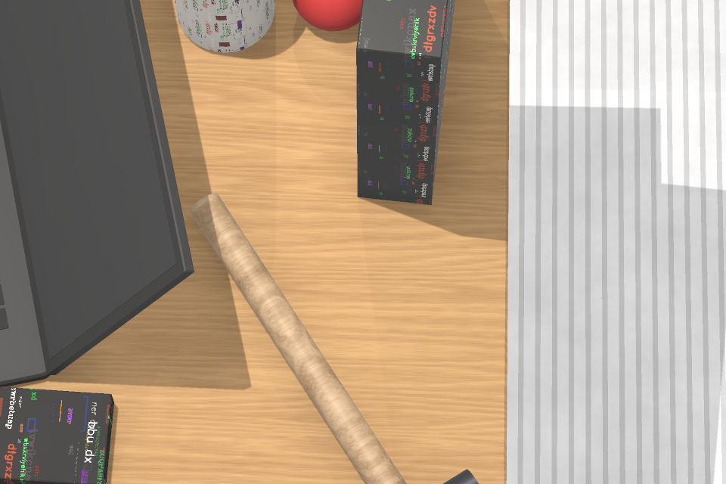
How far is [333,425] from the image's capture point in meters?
2.114

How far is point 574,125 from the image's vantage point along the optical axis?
9.474 ft

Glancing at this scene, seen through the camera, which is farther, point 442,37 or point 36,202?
point 36,202

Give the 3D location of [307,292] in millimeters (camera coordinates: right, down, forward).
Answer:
(-42, 38, 2166)

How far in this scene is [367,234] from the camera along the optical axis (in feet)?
7.154

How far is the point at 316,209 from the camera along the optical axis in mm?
2187

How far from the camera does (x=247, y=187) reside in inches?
86.30

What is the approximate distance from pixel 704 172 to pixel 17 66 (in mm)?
924

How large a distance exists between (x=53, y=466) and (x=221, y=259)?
0.202 m

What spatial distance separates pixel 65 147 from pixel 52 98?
4.1cm

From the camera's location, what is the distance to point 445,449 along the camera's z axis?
6.982 feet

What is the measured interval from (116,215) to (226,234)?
12.9 centimetres

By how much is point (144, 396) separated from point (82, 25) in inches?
11.01

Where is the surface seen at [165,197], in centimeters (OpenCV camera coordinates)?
(-13.7, -3.1, 199.4)

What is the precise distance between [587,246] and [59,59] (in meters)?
0.865

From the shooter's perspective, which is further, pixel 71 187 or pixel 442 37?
pixel 71 187

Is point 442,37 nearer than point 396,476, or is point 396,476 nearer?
point 442,37

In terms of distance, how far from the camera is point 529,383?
2804 millimetres

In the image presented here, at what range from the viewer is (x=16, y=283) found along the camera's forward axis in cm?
215.6

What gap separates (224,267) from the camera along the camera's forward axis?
2172 millimetres

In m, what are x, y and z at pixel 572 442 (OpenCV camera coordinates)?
(0.202, 0.194, 2.786)
